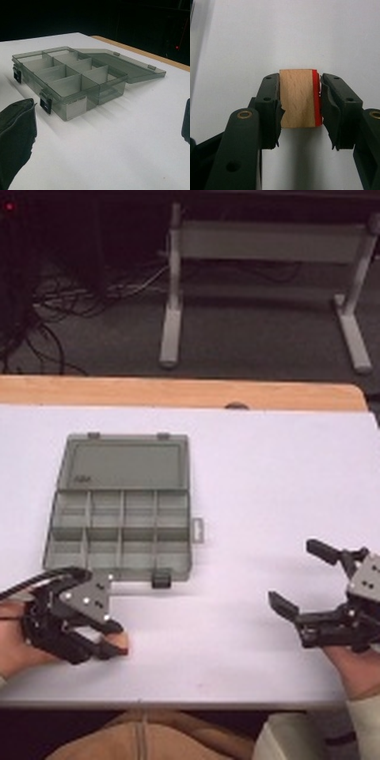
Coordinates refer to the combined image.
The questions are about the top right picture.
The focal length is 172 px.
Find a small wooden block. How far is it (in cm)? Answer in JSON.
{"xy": [298, 98], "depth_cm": 9.2}
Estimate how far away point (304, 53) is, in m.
0.122
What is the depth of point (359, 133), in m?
0.073
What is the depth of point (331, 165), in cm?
10.6
